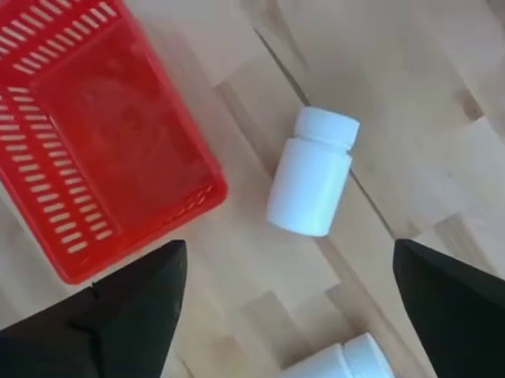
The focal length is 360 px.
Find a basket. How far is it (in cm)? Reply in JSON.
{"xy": [49, 70], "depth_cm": 24.8}
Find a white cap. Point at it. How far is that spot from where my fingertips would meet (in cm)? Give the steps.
Where the fingertips would meet: pixel (300, 258), depth ≈ 10.9 cm
White cap: pixel (325, 126), depth ≈ 19.6 cm
Forward = object depth − fingertip depth = 19.6 − 10.9 = 8.7 cm
Right of the fingertips ≈ 2.2 cm
Down from the fingertips ≈ -5.7 cm
Distance = √(forward² + right² + down²) = √(8.7² + 2.2² + (-5.7)²) = 10.6 cm
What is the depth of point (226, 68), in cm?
23.7
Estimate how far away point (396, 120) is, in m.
0.228
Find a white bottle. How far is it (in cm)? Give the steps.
Location: (315, 162)
Opposite edges: (293, 230), (332, 114)
Span in pixels = √((332 − 293)² + (230 − 114)²) = 122 px
Real span ≈ 6.8 cm
Depth = focal length × real span ÷ span in pixels = 360 × 6.8 ÷ 122 = 20.1 cm
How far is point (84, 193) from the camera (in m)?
0.251
